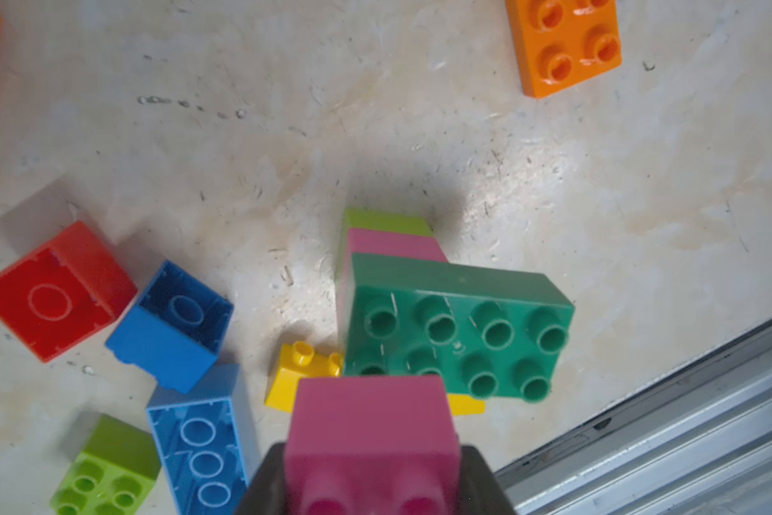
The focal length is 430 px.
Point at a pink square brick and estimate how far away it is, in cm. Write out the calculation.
Pixel: (374, 450)
Opposite edges: (285, 475), (458, 475)
Apparent span = 458 − 285 = 173 px
Real span ≈ 3.1 cm
Depth = focal length × real span ÷ apparent span = 430 × 3.1 ÷ 173 = 7.7 cm
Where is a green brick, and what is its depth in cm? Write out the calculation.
Pixel: (101, 492)
Opposite edges: (77, 459), (143, 499)
Apparent span = √((143 − 77)² + (499 − 459)²) = 77 px
Real span ≈ 3.0 cm
Depth = focal length × real span ÷ apparent span = 430 × 3.0 ÷ 77 = 16.8 cm
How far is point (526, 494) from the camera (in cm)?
22.7
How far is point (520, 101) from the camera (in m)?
0.153
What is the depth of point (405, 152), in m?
0.155
